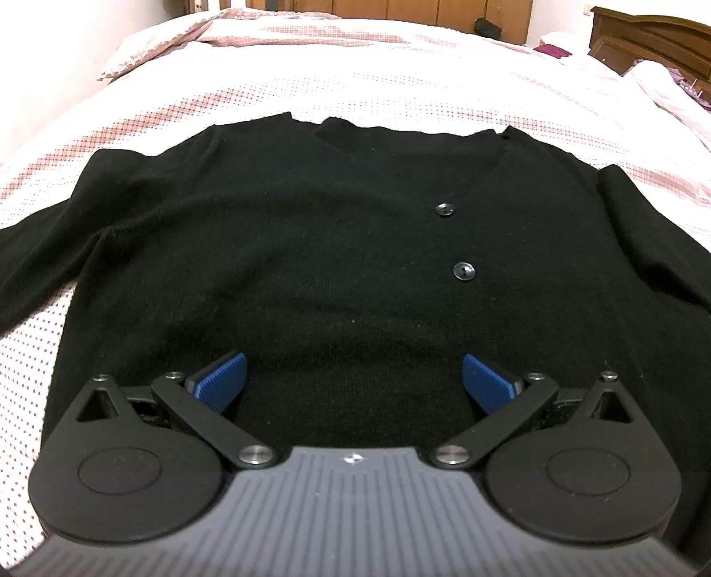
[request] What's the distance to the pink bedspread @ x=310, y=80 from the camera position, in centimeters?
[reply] The camera is 38.6 cm from the pink bedspread @ x=310, y=80.
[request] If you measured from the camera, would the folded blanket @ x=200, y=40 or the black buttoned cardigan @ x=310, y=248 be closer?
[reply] The closer one is the black buttoned cardigan.
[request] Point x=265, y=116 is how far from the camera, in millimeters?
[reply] The camera is 322 mm from point x=265, y=116.
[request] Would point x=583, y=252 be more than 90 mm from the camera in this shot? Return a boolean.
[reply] true
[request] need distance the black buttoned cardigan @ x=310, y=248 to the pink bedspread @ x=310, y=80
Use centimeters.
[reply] Just about 32.5 cm.
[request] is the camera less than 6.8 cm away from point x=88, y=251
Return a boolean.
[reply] false
